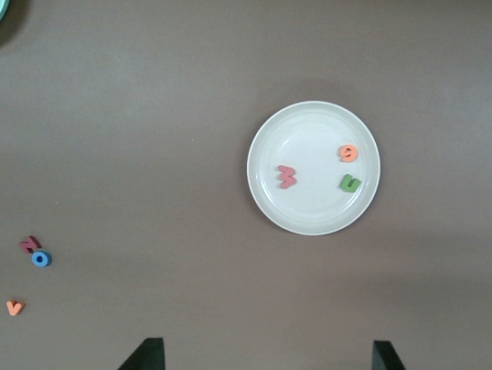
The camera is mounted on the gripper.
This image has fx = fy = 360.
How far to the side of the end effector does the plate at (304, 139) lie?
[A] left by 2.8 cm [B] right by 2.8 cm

B

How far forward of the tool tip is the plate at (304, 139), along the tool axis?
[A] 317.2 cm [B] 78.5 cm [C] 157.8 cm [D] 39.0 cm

D

